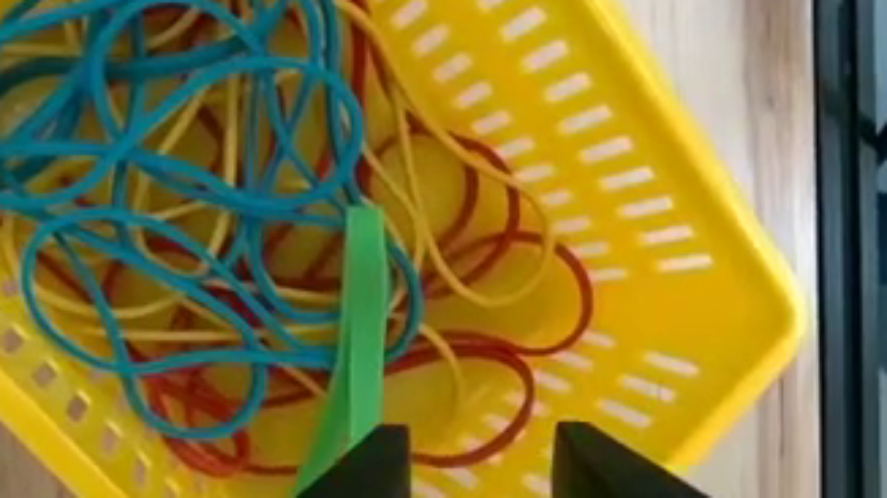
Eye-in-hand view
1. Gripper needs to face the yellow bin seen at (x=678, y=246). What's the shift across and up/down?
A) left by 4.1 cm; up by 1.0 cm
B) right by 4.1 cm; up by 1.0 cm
B
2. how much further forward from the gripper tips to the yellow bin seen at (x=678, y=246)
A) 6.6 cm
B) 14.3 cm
A
